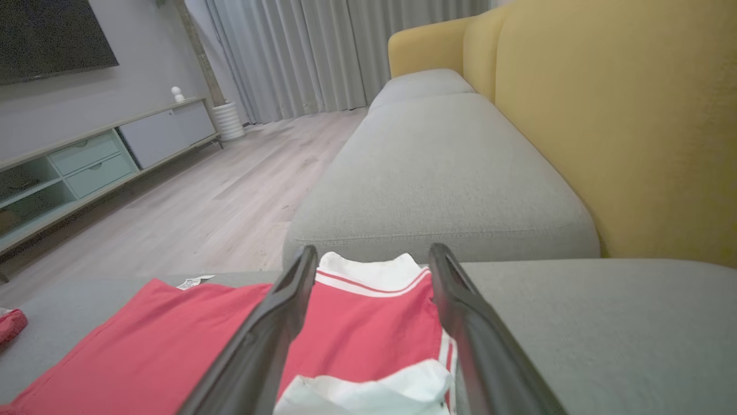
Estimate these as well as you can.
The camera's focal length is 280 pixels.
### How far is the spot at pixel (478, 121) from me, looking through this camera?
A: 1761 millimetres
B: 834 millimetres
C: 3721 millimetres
B

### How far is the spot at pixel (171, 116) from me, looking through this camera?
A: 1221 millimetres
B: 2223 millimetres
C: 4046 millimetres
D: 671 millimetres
B

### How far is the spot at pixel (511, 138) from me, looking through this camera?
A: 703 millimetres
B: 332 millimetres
A

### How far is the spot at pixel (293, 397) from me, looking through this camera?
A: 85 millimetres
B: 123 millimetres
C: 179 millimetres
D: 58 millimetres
C

